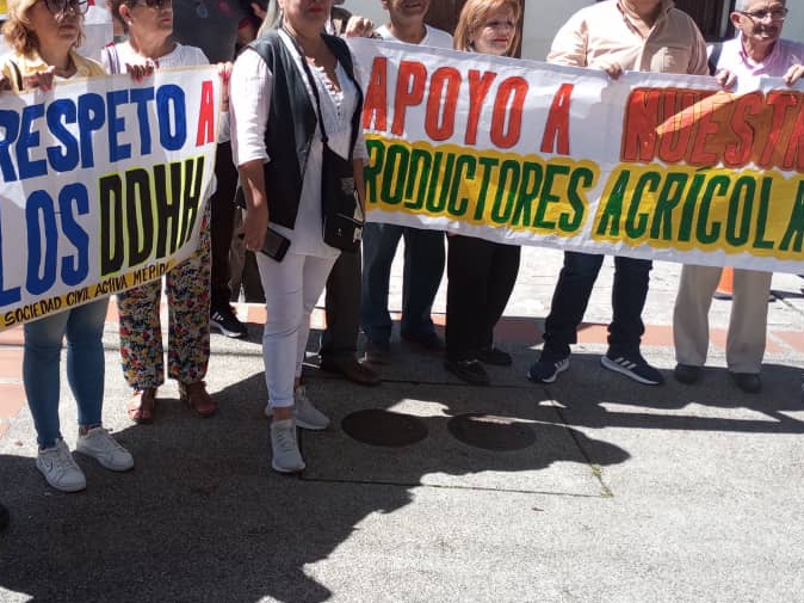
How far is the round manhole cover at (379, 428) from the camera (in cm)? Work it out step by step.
Endpoints: (341, 422), (427, 434)
Physical size ≈ 36.1 cm
Size in the image = √((427 - 341)² + (434 - 422)²) = 87 px
Focal length ≈ 930 px
Distance = focal length × physical size / size in the image = 930 × 36.1 / 87 = 385.9 cm
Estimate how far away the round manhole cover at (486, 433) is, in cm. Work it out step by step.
Endpoints: (447, 427), (536, 439)
Physical size ≈ 37.3 cm
Size in the image = √((536 - 447)² + (439 - 427)²) = 90 px
Distance = focal length × physical size / size in the image = 930 × 37.3 / 90 = 385.4 cm
